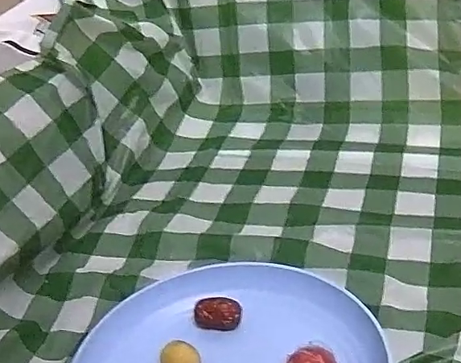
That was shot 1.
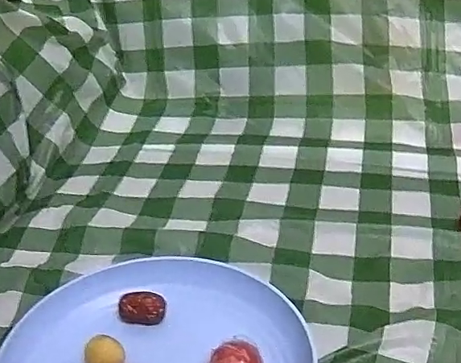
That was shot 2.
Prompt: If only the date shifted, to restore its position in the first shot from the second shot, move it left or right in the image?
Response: Right

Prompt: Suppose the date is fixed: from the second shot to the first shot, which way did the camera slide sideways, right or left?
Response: Left

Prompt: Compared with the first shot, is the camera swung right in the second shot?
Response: Yes

